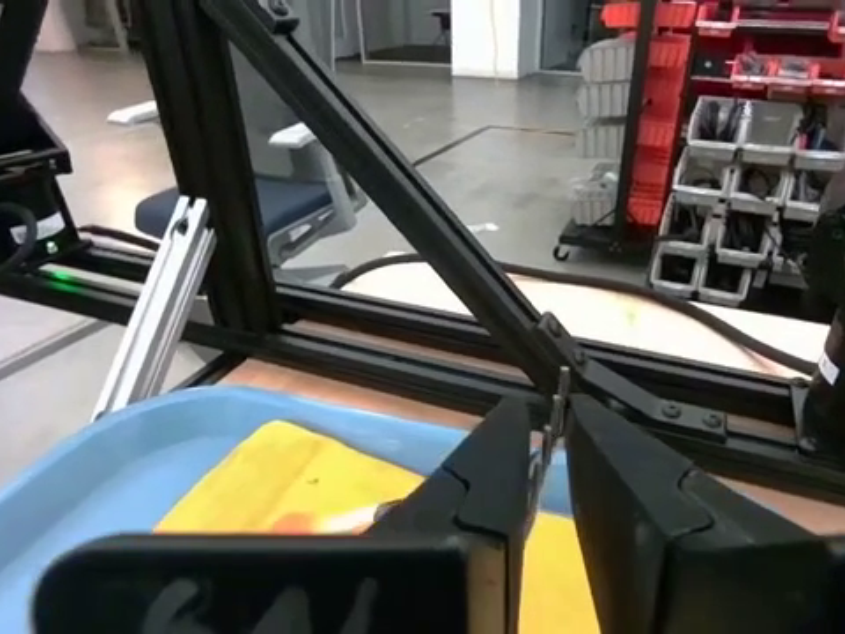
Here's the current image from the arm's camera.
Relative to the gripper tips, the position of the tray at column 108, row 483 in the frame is lower.
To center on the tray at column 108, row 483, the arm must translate left.
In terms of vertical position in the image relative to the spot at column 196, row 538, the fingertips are further up.
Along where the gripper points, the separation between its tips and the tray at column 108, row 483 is 13 cm.
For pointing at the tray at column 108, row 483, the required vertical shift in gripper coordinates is down.
